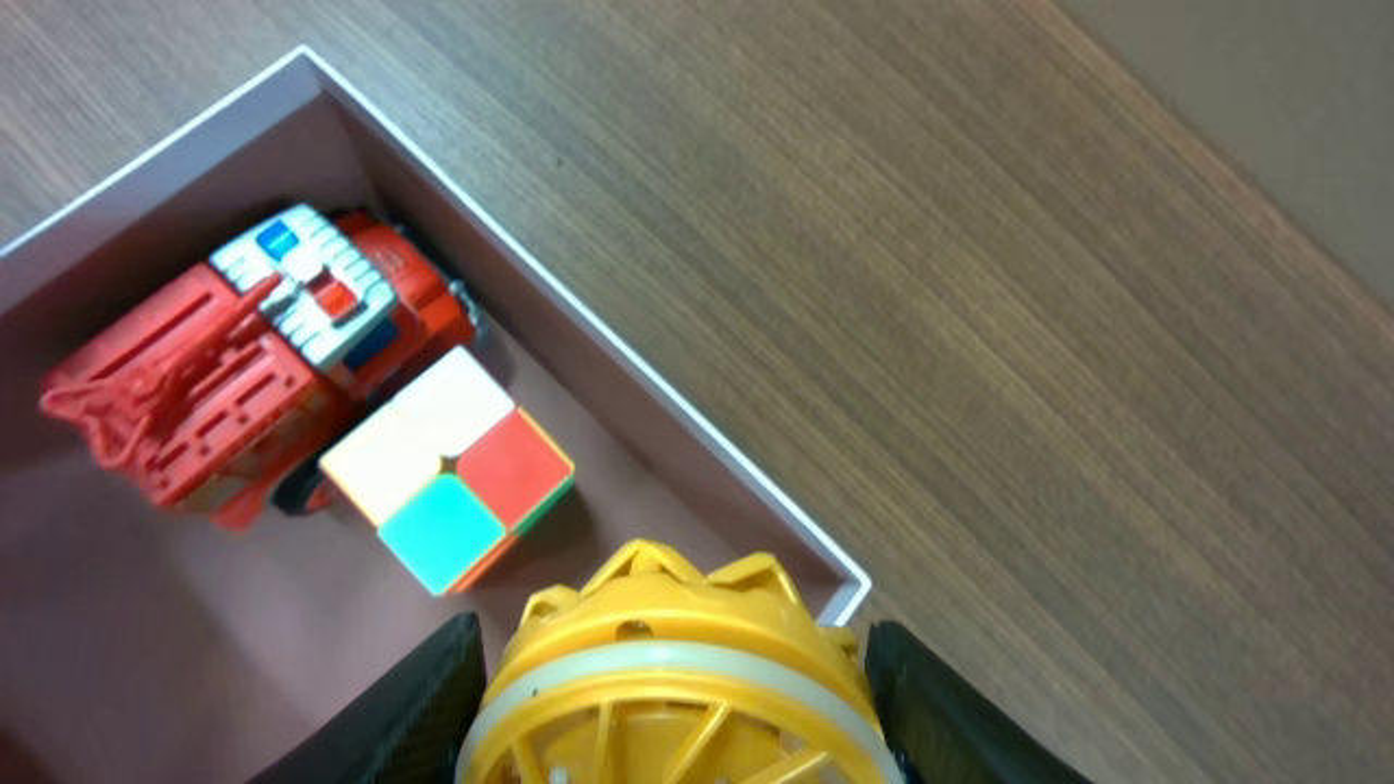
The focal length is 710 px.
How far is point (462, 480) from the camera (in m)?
0.191
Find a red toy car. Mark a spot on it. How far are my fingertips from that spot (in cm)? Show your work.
Where the fingertips would meet: pixel (688, 649), depth ≈ 9.5 cm
Red toy car: pixel (221, 384), depth ≈ 17.0 cm
Forward = object depth − fingertip depth = 17.0 − 9.5 = 7.5 cm
Right of the fingertips ≈ -11.3 cm
Down from the fingertips ≈ -3.6 cm
Distance = √(forward² + right² + down²) = √(7.5² + (-11.3)² + (-3.6)²) = 14.0 cm
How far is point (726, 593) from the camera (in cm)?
8.1
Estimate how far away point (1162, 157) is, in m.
0.334
